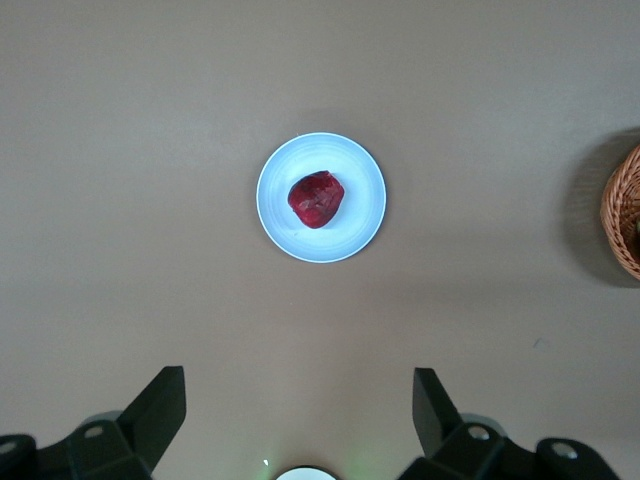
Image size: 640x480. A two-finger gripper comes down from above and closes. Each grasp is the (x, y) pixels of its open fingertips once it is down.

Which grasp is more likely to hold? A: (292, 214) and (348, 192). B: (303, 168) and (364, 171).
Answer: A

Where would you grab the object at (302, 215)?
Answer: [[298, 174], [337, 221]]

